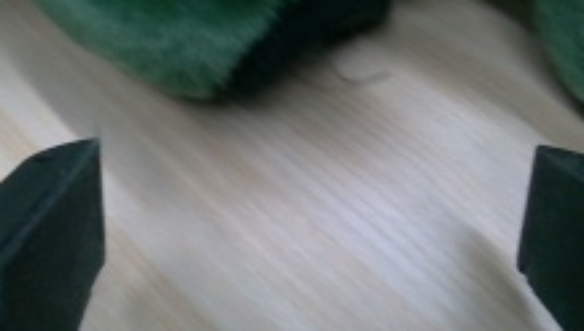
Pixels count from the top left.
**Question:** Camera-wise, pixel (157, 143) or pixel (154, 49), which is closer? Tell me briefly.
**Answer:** Pixel (154, 49) is closest.

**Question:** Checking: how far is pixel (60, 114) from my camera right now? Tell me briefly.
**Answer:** 127 millimeters.

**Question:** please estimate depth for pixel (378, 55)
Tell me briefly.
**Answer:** Approximately 134 millimeters.

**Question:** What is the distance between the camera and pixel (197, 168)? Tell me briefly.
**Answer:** Depth: 122 millimeters.

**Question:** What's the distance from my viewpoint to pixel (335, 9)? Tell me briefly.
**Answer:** It's 113 millimeters away.

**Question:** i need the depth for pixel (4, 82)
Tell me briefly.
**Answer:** 131 millimeters from the camera.

